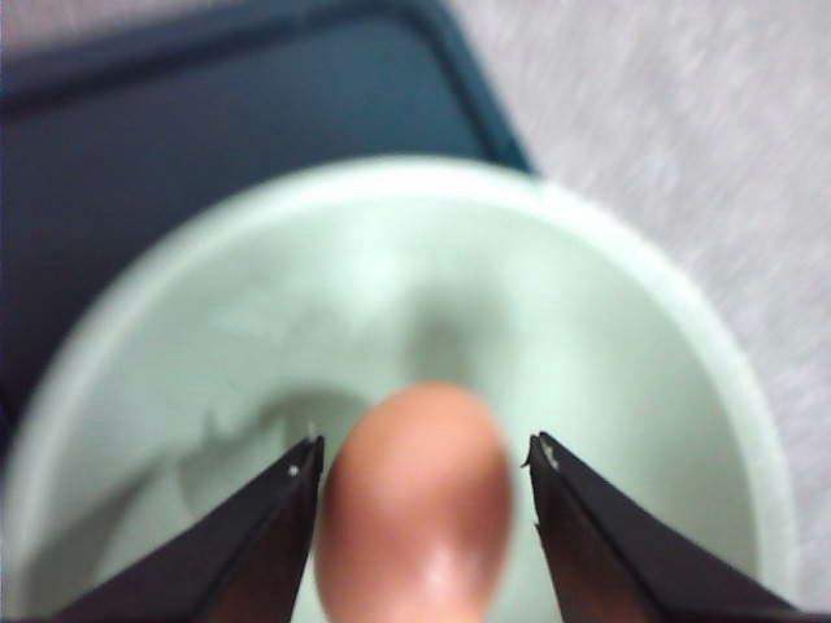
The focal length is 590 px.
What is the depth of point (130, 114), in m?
0.161
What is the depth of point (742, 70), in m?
0.240
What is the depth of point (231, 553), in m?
0.081
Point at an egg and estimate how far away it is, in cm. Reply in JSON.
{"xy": [410, 541], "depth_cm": 9.3}
